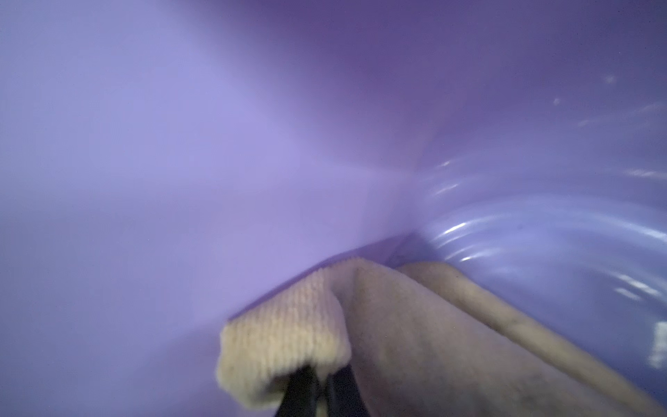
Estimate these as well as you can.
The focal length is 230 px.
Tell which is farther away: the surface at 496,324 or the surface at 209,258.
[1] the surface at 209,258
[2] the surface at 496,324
2

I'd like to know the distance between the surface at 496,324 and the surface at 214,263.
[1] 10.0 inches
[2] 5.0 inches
2

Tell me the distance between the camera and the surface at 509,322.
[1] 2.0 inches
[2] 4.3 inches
2

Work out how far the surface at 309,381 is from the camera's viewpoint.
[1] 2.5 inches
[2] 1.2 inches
1

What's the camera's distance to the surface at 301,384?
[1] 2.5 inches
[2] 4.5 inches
1

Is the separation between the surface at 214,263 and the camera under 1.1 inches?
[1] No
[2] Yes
1

